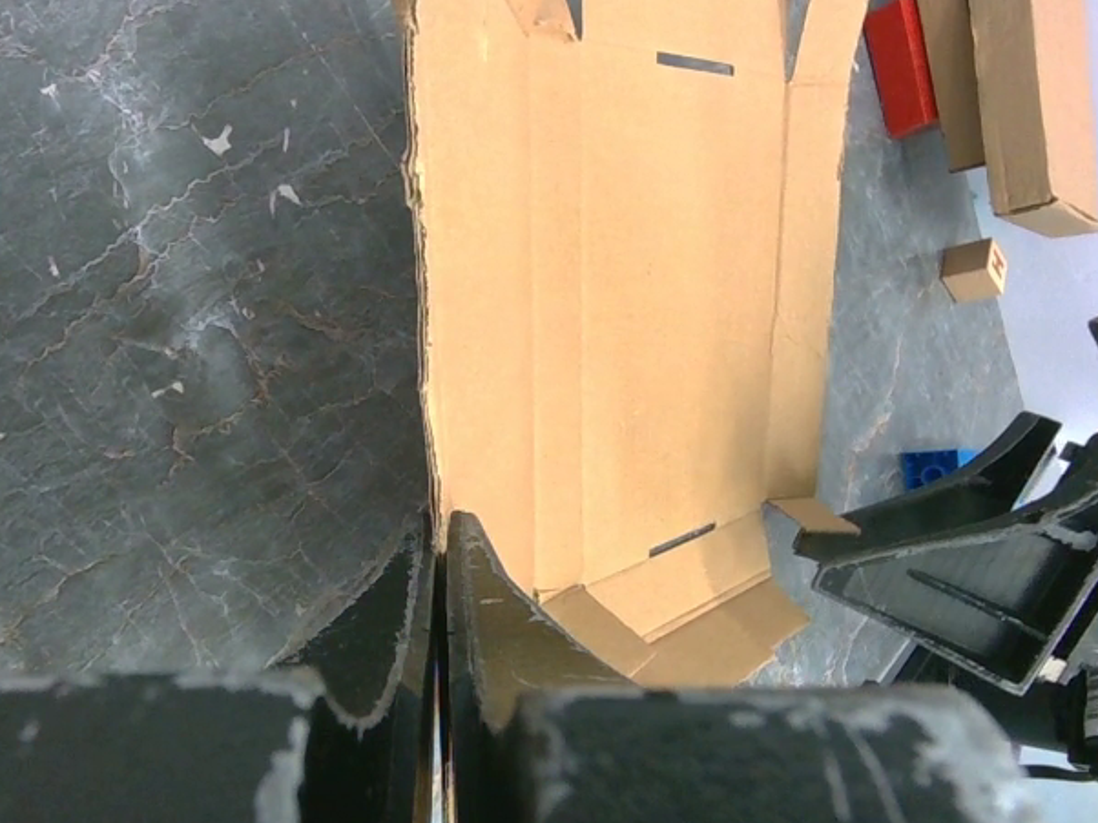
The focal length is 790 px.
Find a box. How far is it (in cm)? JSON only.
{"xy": [973, 267], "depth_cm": 54.6}
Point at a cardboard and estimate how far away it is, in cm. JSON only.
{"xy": [1033, 157], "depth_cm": 46.0}
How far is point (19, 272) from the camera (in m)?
0.198
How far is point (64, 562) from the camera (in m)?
0.199
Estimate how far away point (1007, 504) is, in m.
0.345
